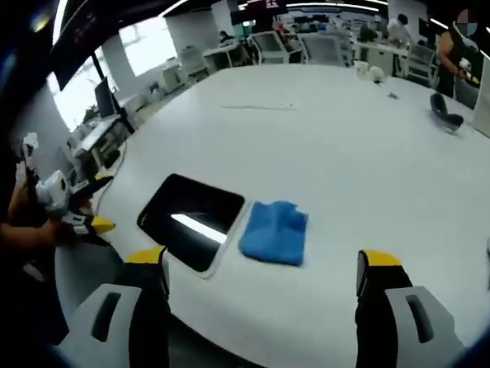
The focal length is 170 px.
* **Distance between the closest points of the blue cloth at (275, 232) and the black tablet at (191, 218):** 2.7 centimetres
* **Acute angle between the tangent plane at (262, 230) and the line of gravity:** 70 degrees
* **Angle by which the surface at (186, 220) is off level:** 0 degrees
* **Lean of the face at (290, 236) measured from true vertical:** 70 degrees
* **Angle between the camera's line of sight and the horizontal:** 49 degrees
